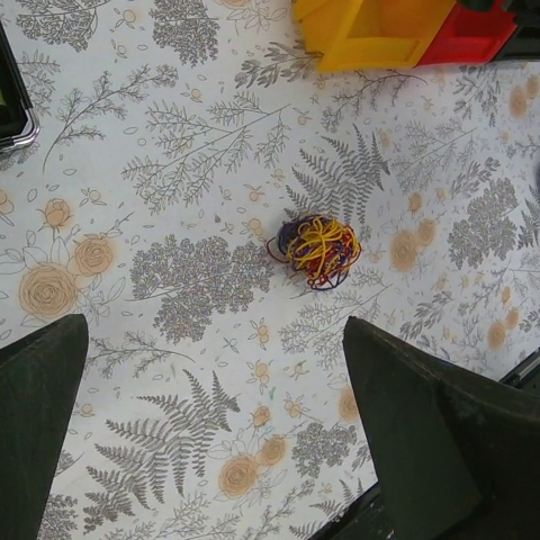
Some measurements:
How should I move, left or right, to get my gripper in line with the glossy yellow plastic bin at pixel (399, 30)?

right

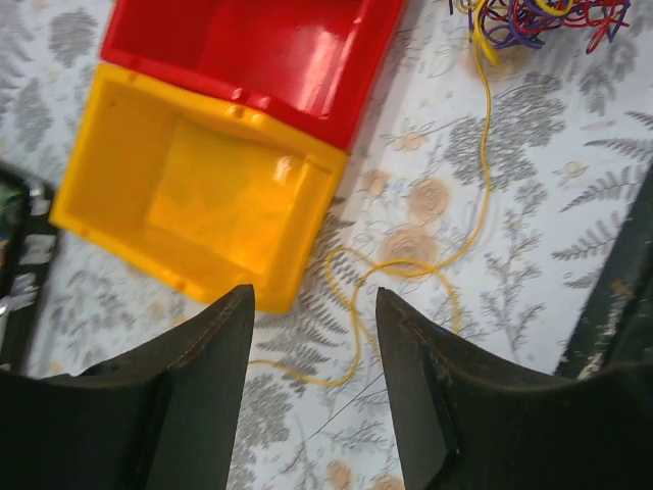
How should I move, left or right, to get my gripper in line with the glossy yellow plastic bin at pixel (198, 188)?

left

